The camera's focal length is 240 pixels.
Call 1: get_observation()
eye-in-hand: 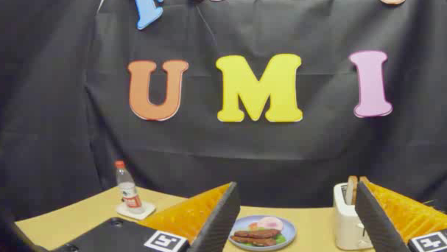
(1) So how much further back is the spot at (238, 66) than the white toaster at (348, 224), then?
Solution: around 16.5 inches
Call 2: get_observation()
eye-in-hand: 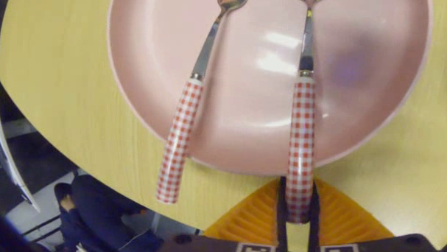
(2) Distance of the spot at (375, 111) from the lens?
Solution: around 4.1 inches
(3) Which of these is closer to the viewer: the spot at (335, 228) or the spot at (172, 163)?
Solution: the spot at (335, 228)
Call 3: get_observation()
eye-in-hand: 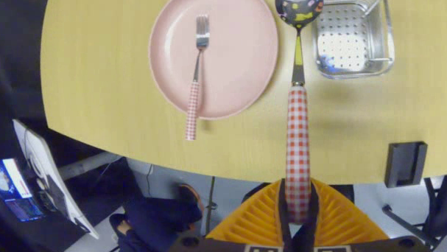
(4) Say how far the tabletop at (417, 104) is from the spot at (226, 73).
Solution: around 10.5 inches
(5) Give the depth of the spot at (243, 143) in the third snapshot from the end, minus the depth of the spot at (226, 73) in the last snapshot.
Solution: 22.5 inches
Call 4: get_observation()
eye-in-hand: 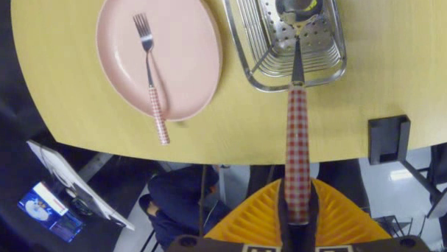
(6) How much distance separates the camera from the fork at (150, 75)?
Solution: around 11.8 inches
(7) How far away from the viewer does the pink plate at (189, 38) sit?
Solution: around 10.3 inches
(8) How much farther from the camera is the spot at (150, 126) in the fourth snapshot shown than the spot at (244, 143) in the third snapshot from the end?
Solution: 9.7 inches
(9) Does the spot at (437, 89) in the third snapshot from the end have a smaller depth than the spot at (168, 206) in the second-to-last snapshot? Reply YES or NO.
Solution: YES
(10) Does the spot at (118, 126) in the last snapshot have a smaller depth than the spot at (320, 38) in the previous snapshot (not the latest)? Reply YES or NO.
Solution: NO
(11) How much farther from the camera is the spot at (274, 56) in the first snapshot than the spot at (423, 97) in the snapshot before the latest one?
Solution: 23.0 inches
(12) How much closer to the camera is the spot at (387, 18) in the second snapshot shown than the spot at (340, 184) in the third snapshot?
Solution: 8.4 inches
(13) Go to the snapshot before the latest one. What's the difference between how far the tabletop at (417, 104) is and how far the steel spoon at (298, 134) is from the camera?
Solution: around 3.8 inches
